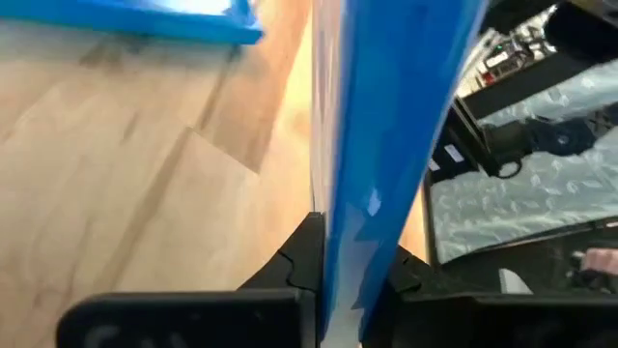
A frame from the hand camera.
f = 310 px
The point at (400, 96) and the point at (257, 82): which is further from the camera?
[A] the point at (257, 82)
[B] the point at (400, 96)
[A]

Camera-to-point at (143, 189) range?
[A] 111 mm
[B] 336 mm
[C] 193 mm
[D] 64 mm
[A]

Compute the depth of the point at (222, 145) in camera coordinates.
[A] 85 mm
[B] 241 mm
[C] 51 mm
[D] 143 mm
[D]

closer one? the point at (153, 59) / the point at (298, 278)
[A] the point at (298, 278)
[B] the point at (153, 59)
[A]

